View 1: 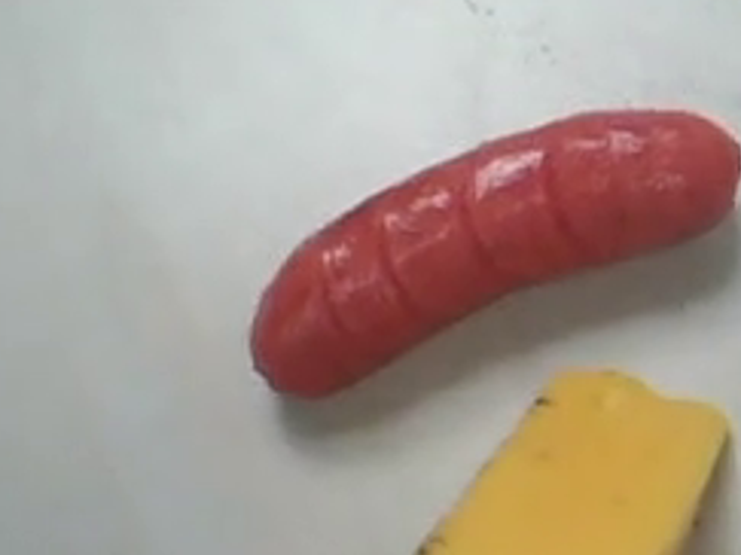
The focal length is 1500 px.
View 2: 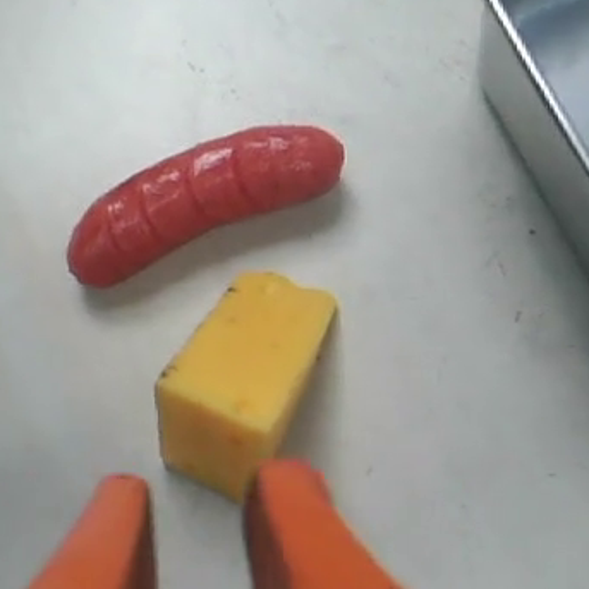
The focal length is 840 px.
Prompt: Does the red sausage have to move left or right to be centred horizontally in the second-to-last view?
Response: left

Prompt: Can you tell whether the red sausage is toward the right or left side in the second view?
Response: left

